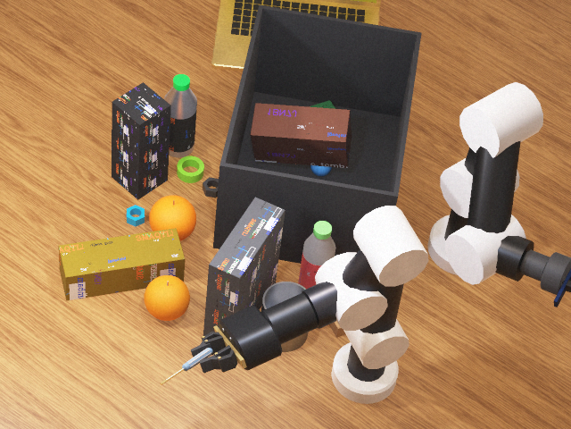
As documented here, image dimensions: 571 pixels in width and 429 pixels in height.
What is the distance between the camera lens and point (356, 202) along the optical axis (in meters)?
2.663

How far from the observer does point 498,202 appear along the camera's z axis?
8.455 ft

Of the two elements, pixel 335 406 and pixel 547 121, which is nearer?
pixel 335 406

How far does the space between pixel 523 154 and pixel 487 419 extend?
0.609 meters

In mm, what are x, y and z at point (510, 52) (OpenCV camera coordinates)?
(452, -325, 3200)

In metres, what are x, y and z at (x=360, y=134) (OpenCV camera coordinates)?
(0.143, -0.151, 3.016)

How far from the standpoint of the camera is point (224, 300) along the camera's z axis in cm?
258.1

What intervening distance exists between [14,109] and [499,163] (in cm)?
95.6

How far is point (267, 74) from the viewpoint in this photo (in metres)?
3.023

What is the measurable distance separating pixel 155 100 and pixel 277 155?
0.874ft

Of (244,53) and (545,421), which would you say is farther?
(244,53)

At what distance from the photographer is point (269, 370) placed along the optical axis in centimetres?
265.8

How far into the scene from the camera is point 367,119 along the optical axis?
3.043 metres

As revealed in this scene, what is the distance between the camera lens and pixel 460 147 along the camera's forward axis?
9.914 ft

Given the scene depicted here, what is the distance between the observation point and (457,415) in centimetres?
263.4

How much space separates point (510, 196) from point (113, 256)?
2.211 ft

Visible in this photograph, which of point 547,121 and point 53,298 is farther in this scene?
point 547,121

